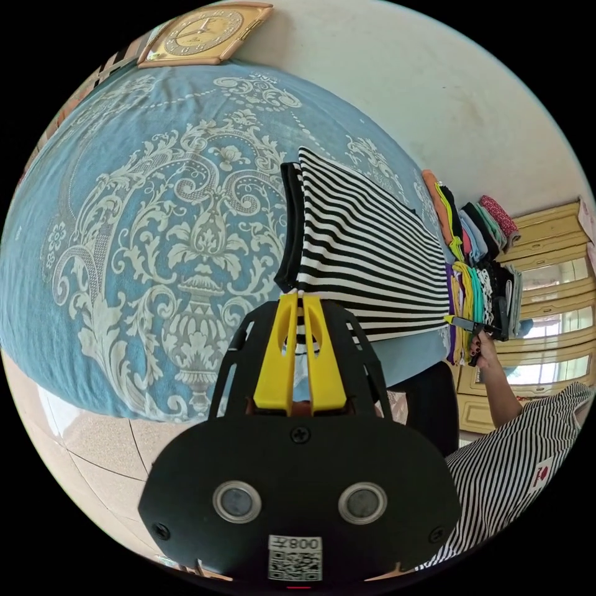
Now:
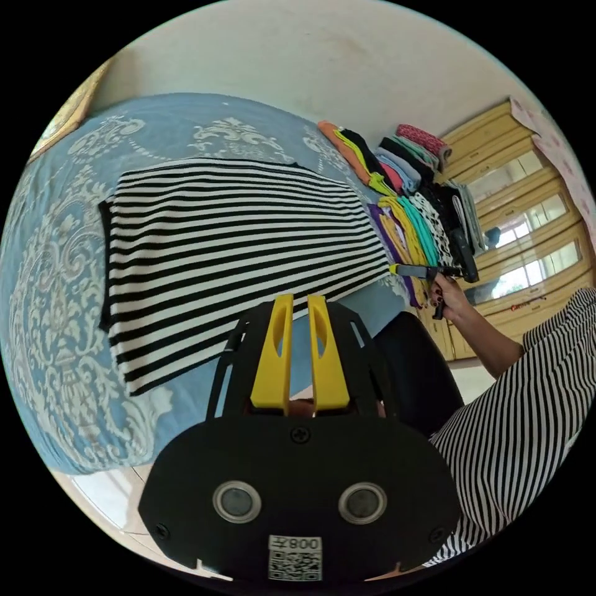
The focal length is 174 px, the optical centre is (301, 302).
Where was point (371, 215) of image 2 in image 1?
[447, 273]
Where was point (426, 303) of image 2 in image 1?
[458, 362]
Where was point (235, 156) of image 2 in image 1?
[378, 183]
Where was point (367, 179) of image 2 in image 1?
[450, 240]
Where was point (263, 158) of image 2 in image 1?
[394, 195]
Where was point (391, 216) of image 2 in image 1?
[459, 280]
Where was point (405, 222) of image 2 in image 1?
[469, 291]
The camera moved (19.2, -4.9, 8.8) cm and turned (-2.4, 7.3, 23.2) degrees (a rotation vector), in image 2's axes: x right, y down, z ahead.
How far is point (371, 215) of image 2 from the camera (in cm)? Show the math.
Match in image 1: (447, 273)
Lens distortion: too large to triangulate
Depth by eye ≈ 60.5 cm
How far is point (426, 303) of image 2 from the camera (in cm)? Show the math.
Match in image 1: (458, 362)
Lens distortion: too large to triangulate
Depth by eye ≈ 57.3 cm
